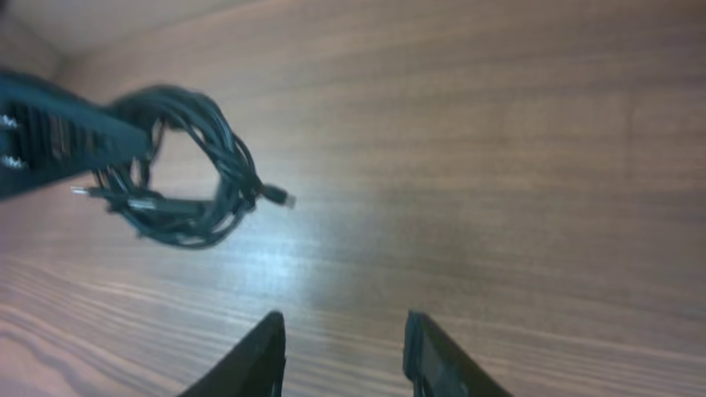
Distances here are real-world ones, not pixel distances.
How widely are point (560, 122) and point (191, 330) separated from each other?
42.6 centimetres

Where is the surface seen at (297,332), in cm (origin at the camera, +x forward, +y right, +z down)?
(33.6, -4.9, 12.7)

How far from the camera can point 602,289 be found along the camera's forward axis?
0.261 meters

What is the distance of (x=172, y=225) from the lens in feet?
0.704

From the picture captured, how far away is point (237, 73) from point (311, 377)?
0.458 meters

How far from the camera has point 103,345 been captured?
0.419m

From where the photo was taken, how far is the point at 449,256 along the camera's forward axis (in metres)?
0.314

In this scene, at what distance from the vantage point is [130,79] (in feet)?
2.279

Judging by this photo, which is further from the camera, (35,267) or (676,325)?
(35,267)

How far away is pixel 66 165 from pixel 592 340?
0.352m

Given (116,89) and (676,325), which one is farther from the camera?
(116,89)

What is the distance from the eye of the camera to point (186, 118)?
0.208m

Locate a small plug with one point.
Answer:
(282, 199)

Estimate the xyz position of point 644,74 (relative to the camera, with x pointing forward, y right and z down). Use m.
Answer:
(0.321, 0.268, -0.112)

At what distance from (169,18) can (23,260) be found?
517 mm

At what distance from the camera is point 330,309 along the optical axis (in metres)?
0.333

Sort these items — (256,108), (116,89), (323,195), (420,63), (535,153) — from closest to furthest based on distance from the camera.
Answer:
(535,153)
(323,195)
(420,63)
(256,108)
(116,89)

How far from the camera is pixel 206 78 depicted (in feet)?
1.939
